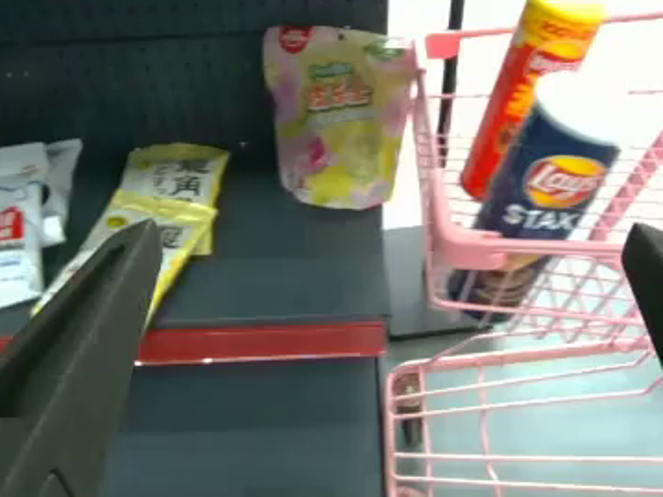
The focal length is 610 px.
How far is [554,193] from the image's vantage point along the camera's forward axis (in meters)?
0.401

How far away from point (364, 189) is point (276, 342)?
0.214 m

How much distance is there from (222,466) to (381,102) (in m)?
0.613

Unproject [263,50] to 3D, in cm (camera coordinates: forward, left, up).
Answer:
(73.2, 8.1, 23.6)

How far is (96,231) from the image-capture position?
70.4 cm

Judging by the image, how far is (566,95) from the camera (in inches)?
14.92

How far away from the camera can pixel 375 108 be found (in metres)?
0.691

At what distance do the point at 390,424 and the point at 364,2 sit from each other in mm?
624

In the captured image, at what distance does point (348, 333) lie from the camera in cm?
65.0

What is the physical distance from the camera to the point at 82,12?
69.6cm

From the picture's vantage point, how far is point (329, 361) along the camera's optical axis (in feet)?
3.459

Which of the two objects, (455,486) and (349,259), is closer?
(349,259)

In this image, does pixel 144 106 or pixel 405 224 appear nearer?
pixel 144 106

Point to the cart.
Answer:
(623,21)

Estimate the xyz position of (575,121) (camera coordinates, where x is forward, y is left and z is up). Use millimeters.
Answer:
(367, -148, 77)

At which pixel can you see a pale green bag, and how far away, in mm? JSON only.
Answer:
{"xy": [337, 115], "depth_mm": 698}

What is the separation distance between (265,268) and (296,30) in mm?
271

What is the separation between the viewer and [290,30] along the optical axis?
68.7 cm

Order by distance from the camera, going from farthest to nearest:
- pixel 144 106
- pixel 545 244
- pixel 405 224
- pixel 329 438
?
pixel 405 224 → pixel 329 438 → pixel 144 106 → pixel 545 244
